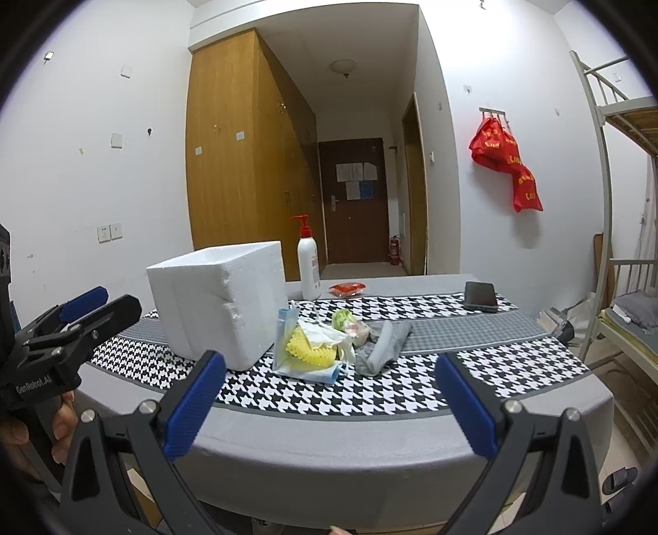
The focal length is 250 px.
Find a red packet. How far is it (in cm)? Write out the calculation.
Location: (348, 288)
Edge pixels: (328, 291), (364, 289)
Size in pixels = sqrt((364 - 328)**2 + (291 - 289)**2) = 36 px
True size ~ 9.2 cm
Distance from the camera = focal length * true size / size in pixels = 250 * 9.2 / 36 = 63.9 cm
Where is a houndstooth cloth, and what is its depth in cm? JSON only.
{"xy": [370, 390], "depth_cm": 28.4}
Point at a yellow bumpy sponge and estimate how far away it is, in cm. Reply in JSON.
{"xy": [306, 350], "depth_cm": 31.8}
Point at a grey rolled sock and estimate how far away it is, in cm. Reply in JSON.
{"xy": [384, 345], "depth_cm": 33.6}
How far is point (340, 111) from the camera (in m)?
3.492
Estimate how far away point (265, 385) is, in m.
0.306
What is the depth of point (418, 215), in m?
2.775
